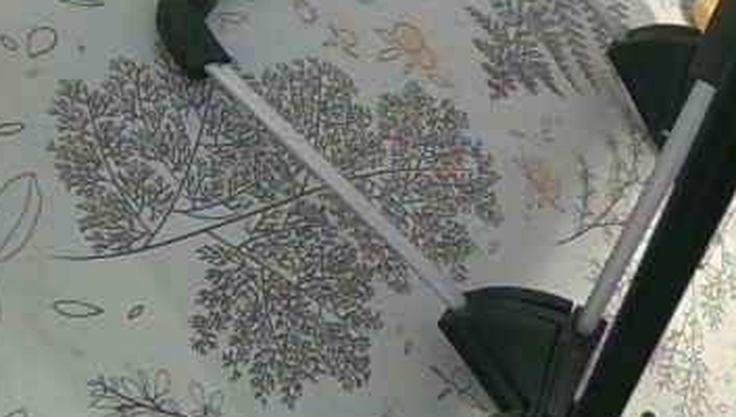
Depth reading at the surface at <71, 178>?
approx. 0.199 m
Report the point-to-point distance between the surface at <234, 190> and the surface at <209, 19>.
approx. 0.045 m
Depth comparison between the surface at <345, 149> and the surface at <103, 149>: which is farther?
the surface at <345, 149>
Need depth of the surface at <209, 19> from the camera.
approx. 0.238 m
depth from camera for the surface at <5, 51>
approx. 0.202 m
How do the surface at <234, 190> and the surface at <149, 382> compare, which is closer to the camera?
the surface at <149, 382>
